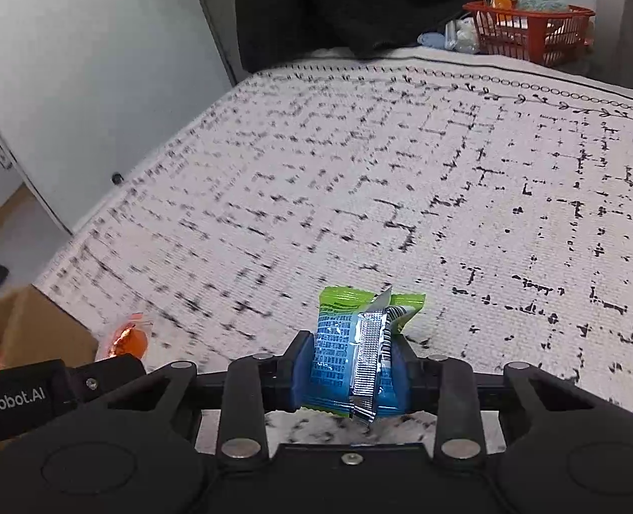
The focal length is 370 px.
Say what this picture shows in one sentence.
A black robotic gripper holds a small blue and green packet above a white surface covered in dark, broken markings.

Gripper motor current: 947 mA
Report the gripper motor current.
The gripper motor current is 947 mA.

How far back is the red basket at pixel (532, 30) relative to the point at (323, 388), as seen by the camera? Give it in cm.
roughly 21.1 centimetres

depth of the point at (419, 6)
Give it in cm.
roughly 44.4 centimetres

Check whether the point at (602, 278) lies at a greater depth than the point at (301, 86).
no

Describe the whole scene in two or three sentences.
A black gripper in the foreground grasps a shiny blue and green packet, over a white cloth-like surface with rows of dark markings. To the left are part of a brown cardboard box and a small clear wrapper with something orange inside. At the back, a red basket holding some items sits near a dark, draped-looking object, with a pale grey panel at the upper left.

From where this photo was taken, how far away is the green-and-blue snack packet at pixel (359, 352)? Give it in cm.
roughly 12.3 centimetres

